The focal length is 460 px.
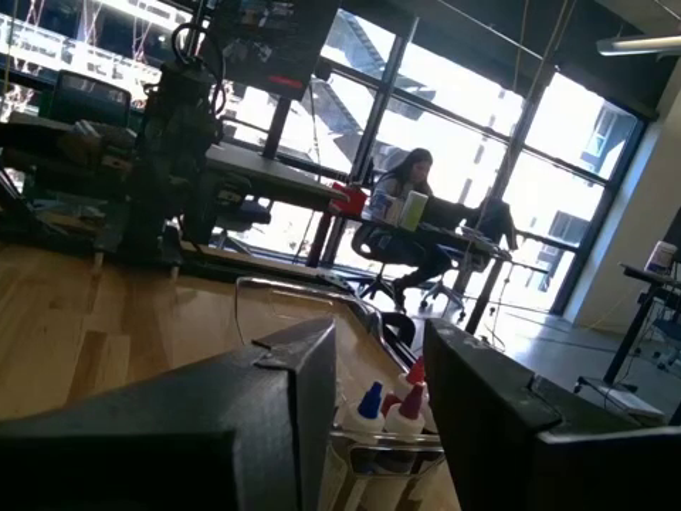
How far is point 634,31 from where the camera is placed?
3895 mm

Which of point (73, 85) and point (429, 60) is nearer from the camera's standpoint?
point (73, 85)

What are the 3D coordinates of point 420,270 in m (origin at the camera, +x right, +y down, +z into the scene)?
(0.580, 0.108, 3.346)

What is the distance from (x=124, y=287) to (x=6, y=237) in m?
0.18

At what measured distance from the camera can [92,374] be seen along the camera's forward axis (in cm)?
42.6

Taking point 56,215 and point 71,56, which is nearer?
point 56,215

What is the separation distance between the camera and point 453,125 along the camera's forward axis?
12.684 ft

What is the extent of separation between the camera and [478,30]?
143.73 inches

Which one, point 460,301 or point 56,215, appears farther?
point 460,301

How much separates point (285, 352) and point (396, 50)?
3849mm

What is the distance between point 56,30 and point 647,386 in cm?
478.7

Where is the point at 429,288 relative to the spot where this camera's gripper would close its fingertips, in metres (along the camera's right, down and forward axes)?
(0.713, 0.253, 3.662)

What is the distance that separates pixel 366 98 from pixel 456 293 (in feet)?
5.54

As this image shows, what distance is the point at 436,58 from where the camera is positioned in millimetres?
3689

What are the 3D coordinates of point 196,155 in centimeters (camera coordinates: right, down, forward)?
(-17.8, -12.4, 57.2)

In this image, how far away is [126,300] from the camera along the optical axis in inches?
23.09

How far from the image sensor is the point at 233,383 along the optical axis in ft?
0.21

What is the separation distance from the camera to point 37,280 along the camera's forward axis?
21.94 inches

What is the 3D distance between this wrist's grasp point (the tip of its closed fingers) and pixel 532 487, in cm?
5.4

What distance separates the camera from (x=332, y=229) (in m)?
3.61

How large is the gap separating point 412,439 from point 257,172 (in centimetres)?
91.7

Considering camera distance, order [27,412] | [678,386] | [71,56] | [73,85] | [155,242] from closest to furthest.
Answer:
[27,412], [155,242], [73,85], [71,56], [678,386]

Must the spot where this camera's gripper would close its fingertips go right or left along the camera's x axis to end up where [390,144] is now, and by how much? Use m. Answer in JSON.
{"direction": "right", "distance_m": 0.400}

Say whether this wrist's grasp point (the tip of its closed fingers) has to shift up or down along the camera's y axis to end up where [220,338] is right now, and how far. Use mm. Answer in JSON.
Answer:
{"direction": "down", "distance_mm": 84}

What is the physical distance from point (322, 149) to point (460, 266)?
1396 millimetres

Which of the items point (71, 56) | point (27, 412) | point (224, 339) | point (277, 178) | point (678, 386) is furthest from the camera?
point (678, 386)

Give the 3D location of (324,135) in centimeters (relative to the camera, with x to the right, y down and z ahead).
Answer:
(-12.6, -93.6, 362.5)
